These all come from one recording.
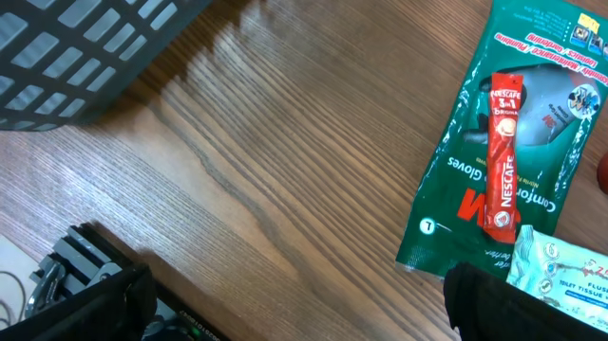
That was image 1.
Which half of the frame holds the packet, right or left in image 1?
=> right
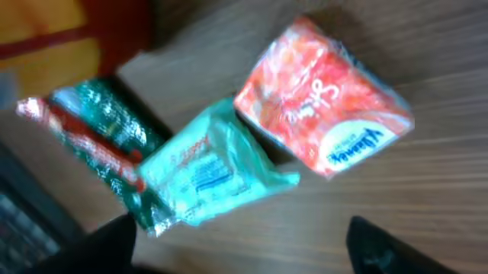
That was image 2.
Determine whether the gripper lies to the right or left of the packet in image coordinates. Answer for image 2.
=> left
